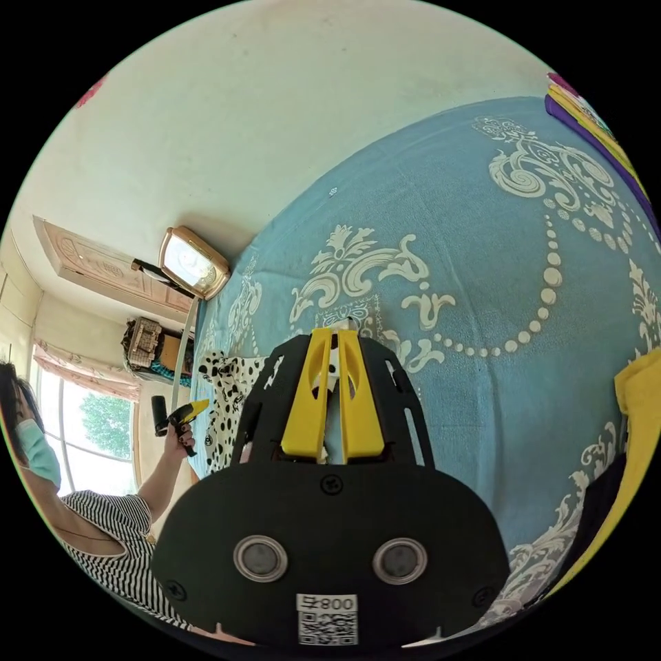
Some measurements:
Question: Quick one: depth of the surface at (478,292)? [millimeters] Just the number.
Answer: 166

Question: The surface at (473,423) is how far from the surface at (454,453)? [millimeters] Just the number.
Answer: 35

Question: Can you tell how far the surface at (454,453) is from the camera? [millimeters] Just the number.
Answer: 142

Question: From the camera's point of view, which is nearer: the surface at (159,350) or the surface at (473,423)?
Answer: surface at (473,423)

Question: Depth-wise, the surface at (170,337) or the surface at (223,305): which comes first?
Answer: surface at (223,305)

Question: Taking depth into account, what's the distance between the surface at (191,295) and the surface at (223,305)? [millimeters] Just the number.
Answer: 752

